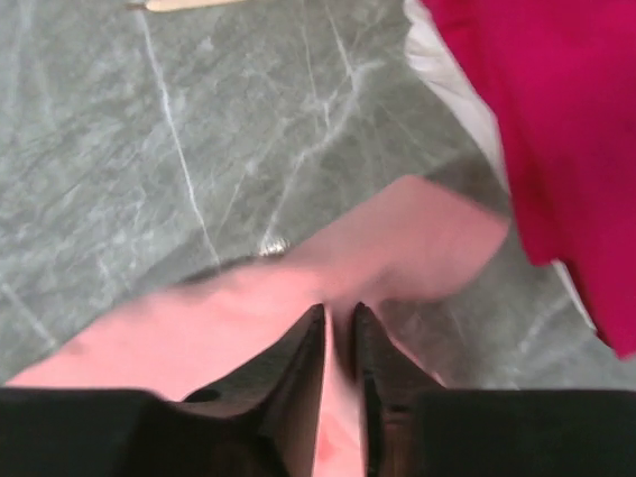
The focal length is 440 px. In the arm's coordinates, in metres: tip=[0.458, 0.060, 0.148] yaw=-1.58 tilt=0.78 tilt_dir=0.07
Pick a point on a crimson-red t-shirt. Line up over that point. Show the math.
Crimson-red t-shirt: at (593, 141)
Spot straight below the gripper: (363, 276)
Error right in the image: about 0.105 m
Error up in the image: about 0.067 m
Image right, in the arm's axes = (cos(yaw), sin(yaw)) = (cos(-1.58), sin(-1.58)) = (-0.009, -1.000)
Image up, in the arm's axes = (-sin(yaw), cos(yaw)) = (1.000, -0.009)
Move = error right * image right + error up * image up = 0.105 * (-0.009, -1.000) + 0.067 * (1.000, -0.009) = (0.066, -0.106) m
Target = tip + move = (0.458, 0.060) + (0.066, -0.106) = (0.524, -0.046) m
Distance to move = sqrt(0.066^2 + (-0.106)^2) = 0.125 m
Already lined up (within 0.02 m)? 0.125 >= 0.02, so no
